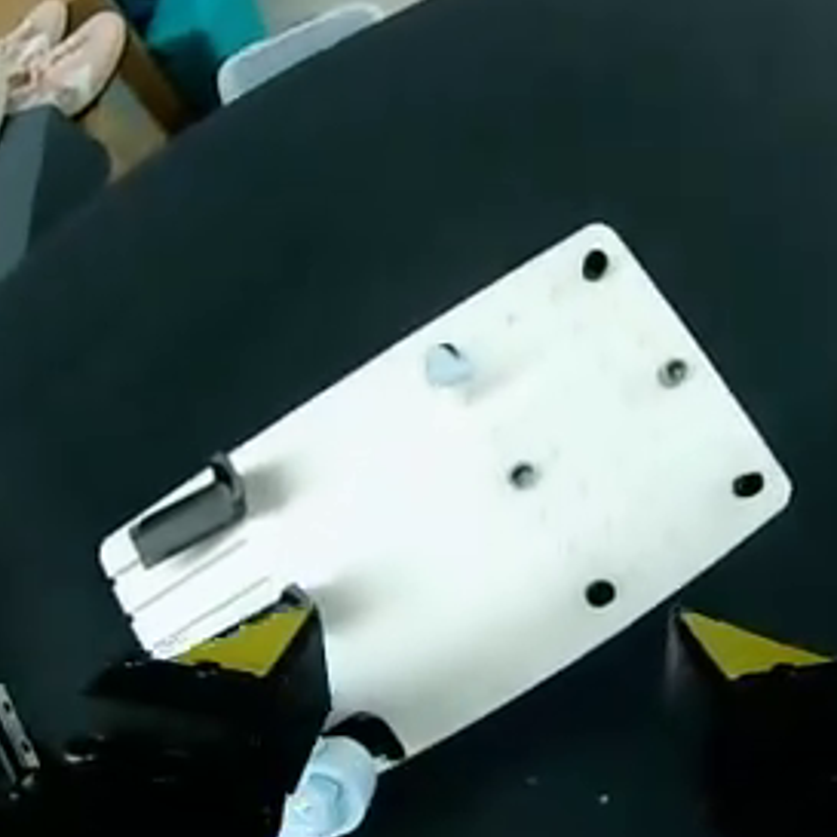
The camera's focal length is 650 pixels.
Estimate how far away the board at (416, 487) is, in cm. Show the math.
Actual size ≈ 16.0 cm
Edges: (346, 377), (541, 682)
Size in the image = √((541 - 346)² + (682 - 377)²) = 362 px
Distance from the camera = focal length · actual size / size in the image = 650 · 16.0 / 362 = 28.7 cm
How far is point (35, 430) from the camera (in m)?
0.294
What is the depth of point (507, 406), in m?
0.282
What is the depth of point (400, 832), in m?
0.247
